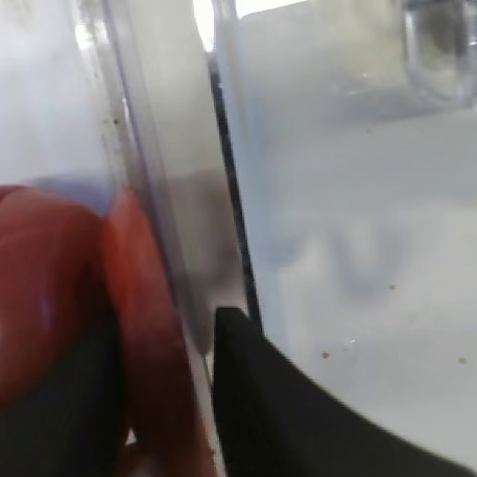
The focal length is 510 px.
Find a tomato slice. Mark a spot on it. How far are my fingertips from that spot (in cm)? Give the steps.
Where the fingertips would meet: at (171, 344), depth ≈ 12.1 cm
Tomato slice: at (167, 422), depth ≈ 10.3 cm
Ahead = object depth - fingertip depth = 10.3 - 12.1 = -1.8 cm
Right of the fingertips ≈ -0.1 cm
Down from the fingertips ≈ 1.1 cm
Total distance = √(ahead² + right² + down²) = √((-1.8)² + (-0.1)² + 1.1²) = 2.1 cm
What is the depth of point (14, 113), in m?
0.152
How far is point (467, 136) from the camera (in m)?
0.143
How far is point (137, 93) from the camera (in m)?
0.147
